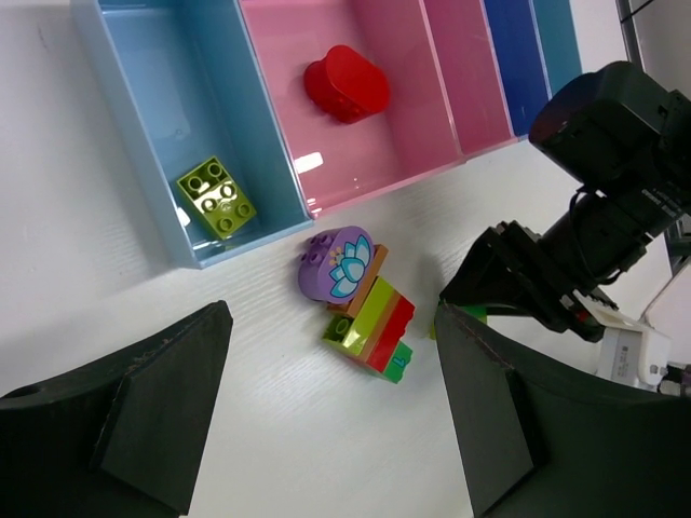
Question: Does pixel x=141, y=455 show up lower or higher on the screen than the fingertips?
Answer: Lower.

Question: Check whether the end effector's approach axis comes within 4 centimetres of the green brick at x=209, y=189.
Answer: Nope.

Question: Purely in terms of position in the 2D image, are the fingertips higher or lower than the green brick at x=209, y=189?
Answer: Lower.

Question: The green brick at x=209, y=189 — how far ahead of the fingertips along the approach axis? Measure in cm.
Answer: Approximately 12.8 centimetres.

